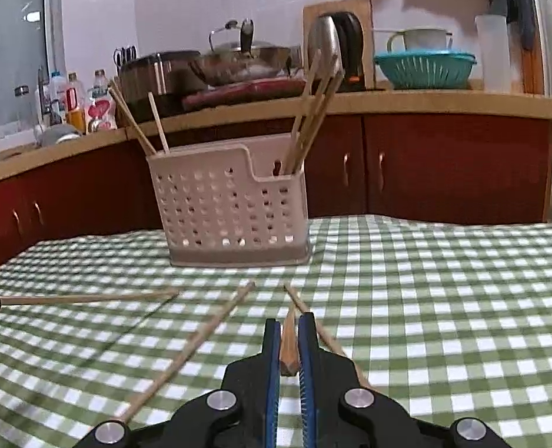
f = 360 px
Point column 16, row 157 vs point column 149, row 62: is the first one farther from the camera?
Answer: No
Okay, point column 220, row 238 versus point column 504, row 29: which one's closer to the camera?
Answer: Point column 220, row 238
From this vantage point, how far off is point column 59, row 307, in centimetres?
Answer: 37.8 centimeters
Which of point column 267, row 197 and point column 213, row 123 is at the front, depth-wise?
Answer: Point column 267, row 197
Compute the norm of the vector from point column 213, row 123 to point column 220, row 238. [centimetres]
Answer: 48.7 centimeters
